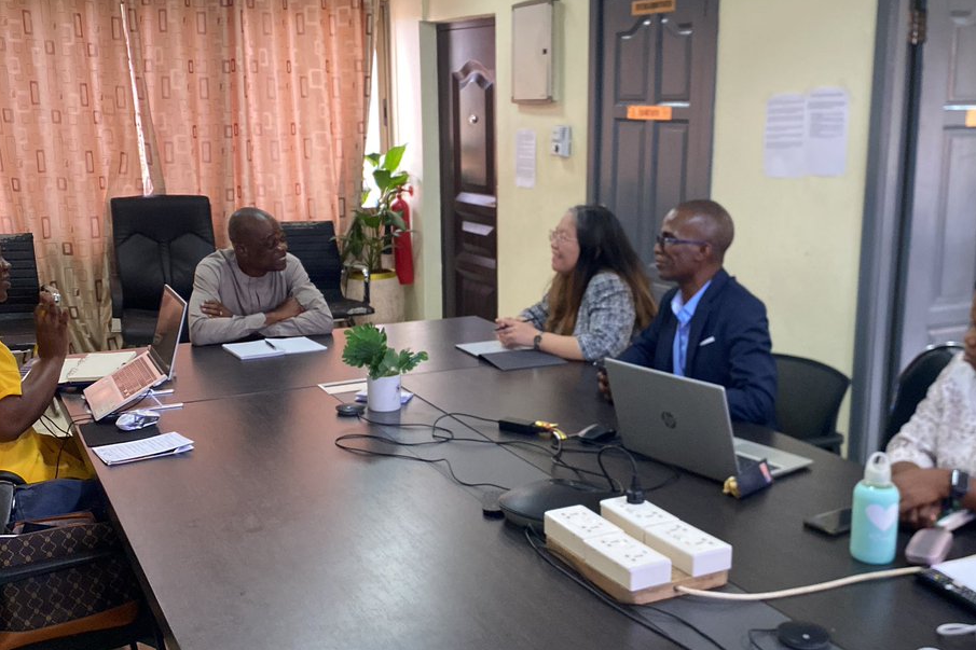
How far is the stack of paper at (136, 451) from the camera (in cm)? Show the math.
Edges: (97, 457), (191, 440)
Actual size ≈ 21.8 cm
Apparent size = √((191 − 97)² + (457 − 440)²) = 96 px
Focal length ≈ 1010 px
Depth = focal length × actual size / apparent size = 1010 × 21.8 / 96 = 229.4 cm
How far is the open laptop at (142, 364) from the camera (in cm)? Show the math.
Edges: (185, 302), (94, 420)
Actual size ≈ 41.1 cm
Apparent size = √((185 − 94)² + (420 − 302)²) = 149 px
Depth = focal length × actual size / apparent size = 1010 × 41.1 / 149 = 278.6 cm
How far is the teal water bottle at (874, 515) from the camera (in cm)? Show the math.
Edges: (879, 451), (871, 565)
Actual size ≈ 18.5 cm
Apparent size = √((879 − 871)² + (565 − 451)²) = 114 px
Depth = focal length × actual size / apparent size = 1010 × 18.5 / 114 = 163.9 cm
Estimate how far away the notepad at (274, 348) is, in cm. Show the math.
Edges: (229, 353), (317, 342)
Actual size ≈ 29.7 cm
Apparent size = √((317 − 229)² + (353 − 342)²) = 89 px
Depth = focal length × actual size / apparent size = 1010 × 29.7 / 89 = 337.0 cm
